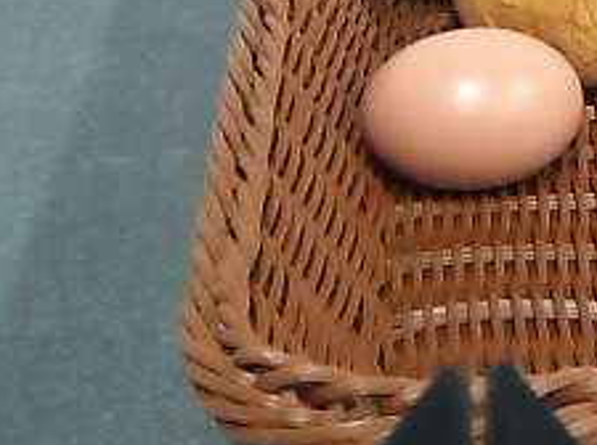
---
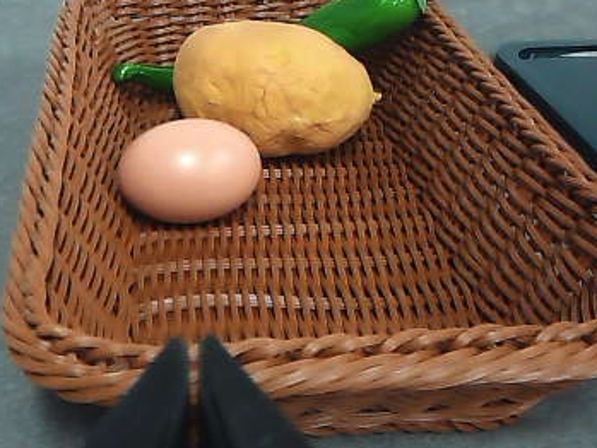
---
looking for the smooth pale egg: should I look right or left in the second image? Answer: left
